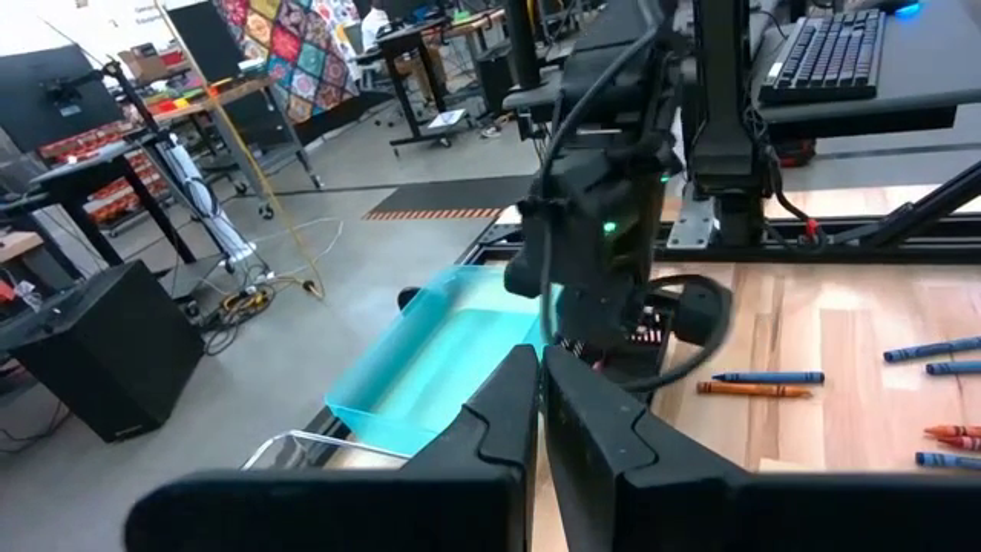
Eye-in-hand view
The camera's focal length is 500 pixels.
(1) Which horizontal and vertical shift centers the end effector on the longer blue crayon near (928, 459)?
A: 30 cm to the left, 19 cm down
B: 30 cm to the left, 19 cm up
C: 30 cm to the right, 19 cm up
D: 30 cm to the right, 19 cm down
Solution: D
(2) I want to know the distance between the gripper fingertips and the orange crayon near (757, 390).
A: 75 cm
B: 41 cm
Solution: B
(3) Going 10 cm along the direction the fingers point: short of the longer blue crayon near (928, 459) still?
A: No
B: Yes
Solution: B
